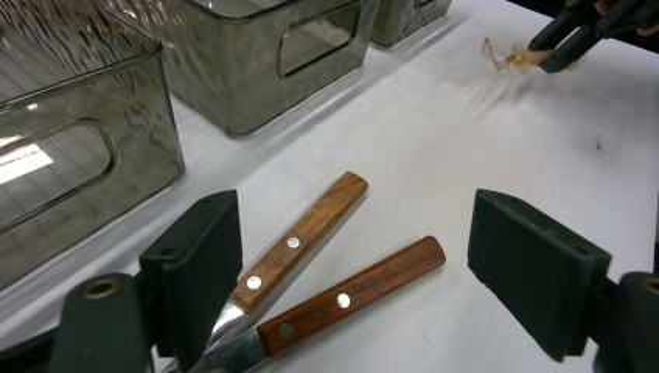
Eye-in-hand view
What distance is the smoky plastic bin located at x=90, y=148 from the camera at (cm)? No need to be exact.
19 cm
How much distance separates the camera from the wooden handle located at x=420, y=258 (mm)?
167 mm
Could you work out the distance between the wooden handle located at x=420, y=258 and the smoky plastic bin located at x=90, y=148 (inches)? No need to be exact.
7 in
